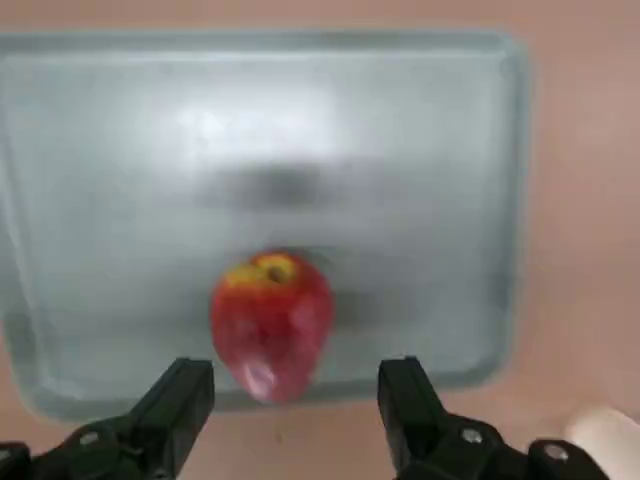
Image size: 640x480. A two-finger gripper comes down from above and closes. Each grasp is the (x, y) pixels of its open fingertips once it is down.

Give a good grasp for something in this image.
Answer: [[195, 313], [343, 324]]

